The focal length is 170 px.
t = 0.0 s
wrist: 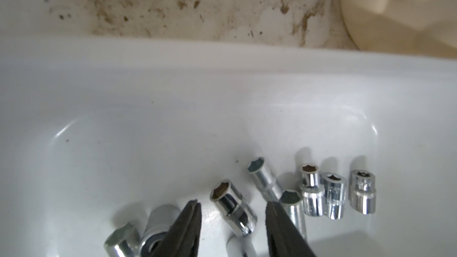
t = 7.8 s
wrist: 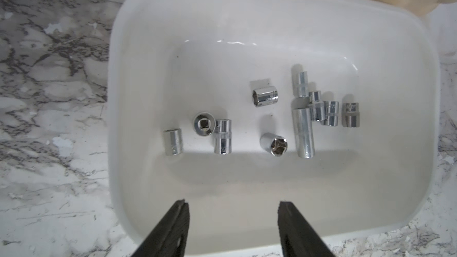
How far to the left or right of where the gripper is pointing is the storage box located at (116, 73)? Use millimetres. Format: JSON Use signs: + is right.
{"right_mm": -62}
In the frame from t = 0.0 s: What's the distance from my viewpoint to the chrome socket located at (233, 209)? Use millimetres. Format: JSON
{"estimate_mm": 103}
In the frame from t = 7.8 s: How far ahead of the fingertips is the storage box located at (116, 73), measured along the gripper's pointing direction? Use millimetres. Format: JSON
{"estimate_mm": 29}
